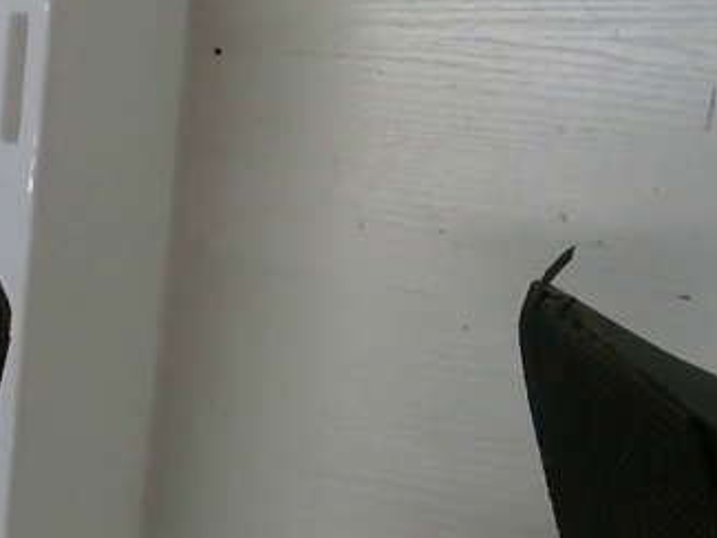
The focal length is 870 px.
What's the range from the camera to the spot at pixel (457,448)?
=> Somewhere near 35.8 centimetres.
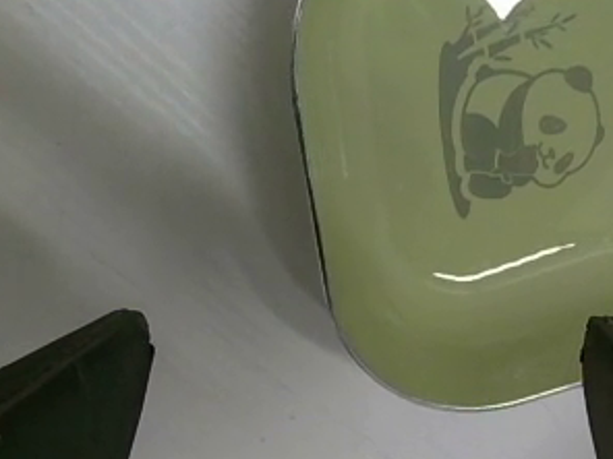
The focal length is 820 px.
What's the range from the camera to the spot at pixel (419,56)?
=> Somewhere near 21.3 centimetres.
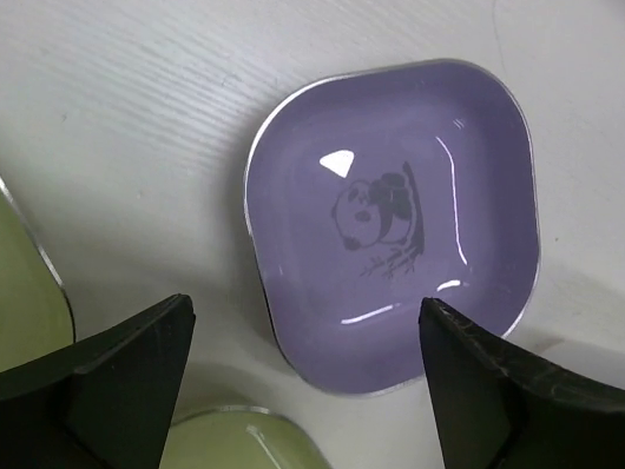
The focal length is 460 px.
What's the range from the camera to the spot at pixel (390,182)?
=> Somewhere near 23.8 centimetres.
